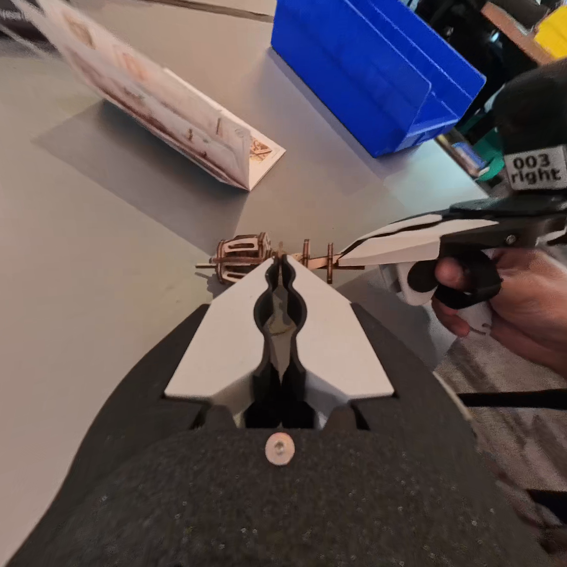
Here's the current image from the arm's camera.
**Compute the norm of the vector from the open instruction booklet seen at (x=159, y=101) to the wooden model seen at (x=242, y=257).**
126 mm

**checking depth order, the open instruction booklet seen at (x=159, y=101) or the blue bin seen at (x=368, y=76) nearer the camera?**
the open instruction booklet

**Farther one, point (x=469, y=370) or the wooden model seen at (x=242, y=257)?**
point (x=469, y=370)

